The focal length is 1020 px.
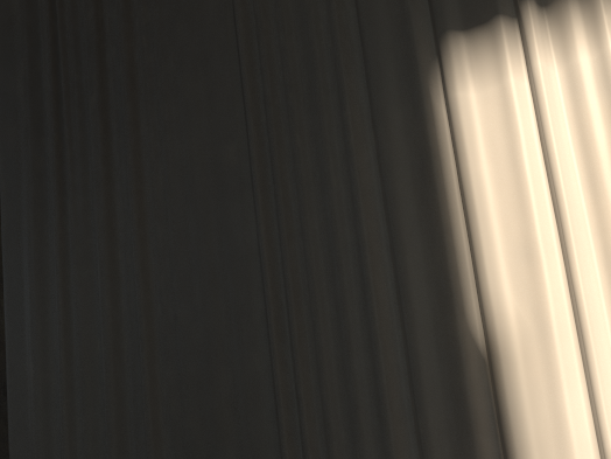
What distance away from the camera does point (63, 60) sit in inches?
346

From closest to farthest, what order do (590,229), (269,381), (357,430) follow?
(590,229)
(357,430)
(269,381)

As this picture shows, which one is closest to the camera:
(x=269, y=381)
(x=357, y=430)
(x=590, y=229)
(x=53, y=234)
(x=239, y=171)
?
(x=590, y=229)

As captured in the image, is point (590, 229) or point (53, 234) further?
point (53, 234)

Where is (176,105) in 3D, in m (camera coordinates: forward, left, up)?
(8.08, 1.01, 0.96)

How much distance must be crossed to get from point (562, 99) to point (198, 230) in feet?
9.20

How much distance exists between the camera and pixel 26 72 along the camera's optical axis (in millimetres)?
8996

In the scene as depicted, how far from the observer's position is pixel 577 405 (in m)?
6.05

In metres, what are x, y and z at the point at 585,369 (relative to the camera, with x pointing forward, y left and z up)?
(6.08, -1.67, -0.84)

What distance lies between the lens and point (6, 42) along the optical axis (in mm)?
9233

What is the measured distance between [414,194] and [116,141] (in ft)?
9.10

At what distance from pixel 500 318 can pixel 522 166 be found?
3.19 ft

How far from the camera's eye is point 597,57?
253 inches

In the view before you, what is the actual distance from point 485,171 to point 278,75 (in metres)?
1.87

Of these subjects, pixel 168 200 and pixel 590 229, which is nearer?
pixel 590 229

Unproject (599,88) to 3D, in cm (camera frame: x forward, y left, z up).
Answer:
(639, -181, 86)

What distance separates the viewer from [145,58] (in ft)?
27.4

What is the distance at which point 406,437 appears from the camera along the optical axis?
6578 millimetres

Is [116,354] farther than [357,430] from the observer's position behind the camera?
Yes

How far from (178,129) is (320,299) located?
1923 millimetres

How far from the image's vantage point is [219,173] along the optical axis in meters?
7.72

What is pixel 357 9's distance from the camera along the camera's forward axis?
7.48 m

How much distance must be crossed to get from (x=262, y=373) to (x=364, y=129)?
1.85 metres
